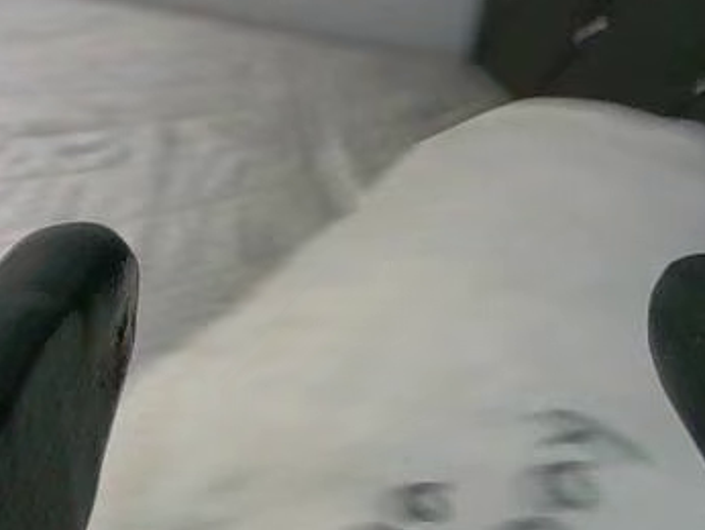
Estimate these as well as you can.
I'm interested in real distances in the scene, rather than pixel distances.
<question>How far apart, point to point, are pixel (485, 388) and pixel (703, 347)?</question>
<answer>~0.198m</answer>
<question>How far apart, point to point, are pixel (255, 127) and pixel (451, 170)?</question>
<answer>~0.442m</answer>
<question>How far apart, point to point, are pixel (612, 174) and pixel (667, 337)?</question>
<answer>~0.373m</answer>
<question>Checking: how far is pixel (451, 170) from my camera right now?</question>
<answer>~0.490m</answer>
<question>quick q: pixel (102, 72) farther from cam than pixel (667, 337)? Answer yes or no.</question>
<answer>Yes</answer>
<question>depth of pixel (612, 174)</question>
<answer>~0.457m</answer>
